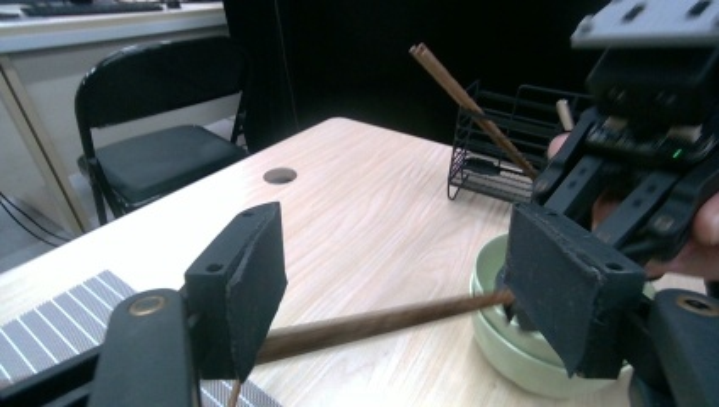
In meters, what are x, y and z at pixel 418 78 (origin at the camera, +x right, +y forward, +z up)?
(0.185, 1.177, 0.399)

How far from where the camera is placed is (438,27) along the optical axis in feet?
3.44

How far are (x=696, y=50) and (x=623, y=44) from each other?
24 millimetres

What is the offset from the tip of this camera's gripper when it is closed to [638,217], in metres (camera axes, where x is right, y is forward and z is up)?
(0.108, 0.040, 0.001)

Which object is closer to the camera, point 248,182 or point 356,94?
point 248,182

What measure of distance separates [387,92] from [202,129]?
2.138 feet

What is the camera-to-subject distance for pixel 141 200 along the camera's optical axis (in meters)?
0.93

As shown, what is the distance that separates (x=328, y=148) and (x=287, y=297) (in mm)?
333

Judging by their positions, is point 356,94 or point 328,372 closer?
point 328,372

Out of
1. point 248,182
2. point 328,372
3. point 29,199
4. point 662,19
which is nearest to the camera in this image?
point 662,19

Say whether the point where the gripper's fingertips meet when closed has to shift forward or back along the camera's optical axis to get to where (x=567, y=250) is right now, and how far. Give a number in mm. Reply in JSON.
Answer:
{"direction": "back", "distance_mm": 39}

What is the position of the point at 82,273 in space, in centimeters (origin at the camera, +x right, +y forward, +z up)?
(-28.4, 37.2, -7.2)

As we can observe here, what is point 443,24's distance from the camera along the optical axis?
1032 mm

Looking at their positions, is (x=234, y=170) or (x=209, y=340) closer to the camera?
(x=209, y=340)

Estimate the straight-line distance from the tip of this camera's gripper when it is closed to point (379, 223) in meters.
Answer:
0.34

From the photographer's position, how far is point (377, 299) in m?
0.35

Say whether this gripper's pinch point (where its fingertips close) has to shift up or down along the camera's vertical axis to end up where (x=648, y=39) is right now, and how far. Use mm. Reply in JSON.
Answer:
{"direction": "up", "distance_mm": 71}

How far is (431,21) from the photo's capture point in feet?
3.45

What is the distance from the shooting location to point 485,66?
1.00 m

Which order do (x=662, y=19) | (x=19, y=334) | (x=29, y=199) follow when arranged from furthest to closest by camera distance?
(x=29, y=199) > (x=19, y=334) > (x=662, y=19)

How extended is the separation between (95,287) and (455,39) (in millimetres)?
1011

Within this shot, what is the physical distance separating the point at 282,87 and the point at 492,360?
1520 millimetres

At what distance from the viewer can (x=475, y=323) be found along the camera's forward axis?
0.903ft

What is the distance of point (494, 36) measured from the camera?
0.95 m

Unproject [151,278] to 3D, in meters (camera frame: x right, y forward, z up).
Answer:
(-0.210, 0.368, -0.076)

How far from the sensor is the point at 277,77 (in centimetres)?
155.8

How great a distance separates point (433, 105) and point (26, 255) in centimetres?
150.8
